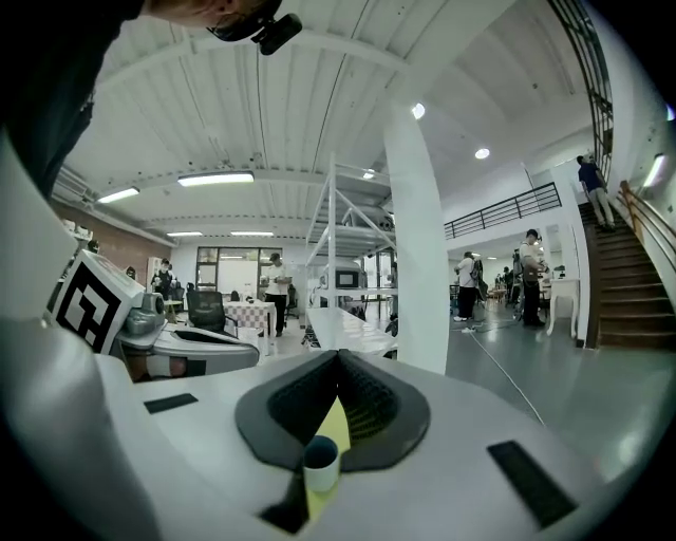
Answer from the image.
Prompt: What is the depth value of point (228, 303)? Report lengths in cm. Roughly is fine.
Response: 215 cm.

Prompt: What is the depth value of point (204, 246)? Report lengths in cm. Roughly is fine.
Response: 409 cm.

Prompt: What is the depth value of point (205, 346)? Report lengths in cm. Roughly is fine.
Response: 11 cm.

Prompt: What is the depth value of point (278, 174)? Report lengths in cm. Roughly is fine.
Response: 218 cm.

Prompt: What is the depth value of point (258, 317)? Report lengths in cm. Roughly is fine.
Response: 214 cm.

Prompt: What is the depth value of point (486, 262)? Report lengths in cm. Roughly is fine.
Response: 470 cm.

